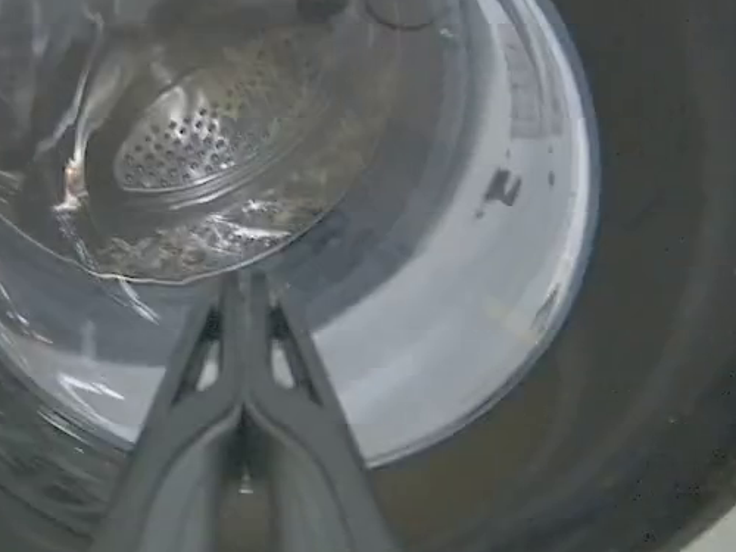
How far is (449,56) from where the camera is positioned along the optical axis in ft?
1.39

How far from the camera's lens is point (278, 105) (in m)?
0.44

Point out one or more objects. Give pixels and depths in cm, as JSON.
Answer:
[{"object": "perforated steel drum", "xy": [206, 139], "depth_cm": 43.3}]

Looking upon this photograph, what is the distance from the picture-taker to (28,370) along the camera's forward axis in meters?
0.41

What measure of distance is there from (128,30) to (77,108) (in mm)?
54

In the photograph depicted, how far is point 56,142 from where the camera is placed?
0.40 meters

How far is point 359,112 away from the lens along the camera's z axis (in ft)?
1.47

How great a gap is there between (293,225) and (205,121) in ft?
0.30

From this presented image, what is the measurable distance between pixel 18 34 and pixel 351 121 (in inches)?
7.89

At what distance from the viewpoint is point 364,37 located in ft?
1.39

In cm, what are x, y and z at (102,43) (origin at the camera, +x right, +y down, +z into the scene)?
(-14.7, -12.9, 37.9)

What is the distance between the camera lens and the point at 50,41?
366mm

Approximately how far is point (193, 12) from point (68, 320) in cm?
20.3

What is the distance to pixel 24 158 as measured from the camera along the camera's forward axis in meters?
0.39

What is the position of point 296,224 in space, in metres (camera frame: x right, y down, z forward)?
(-0.048, -0.033, 0.476)
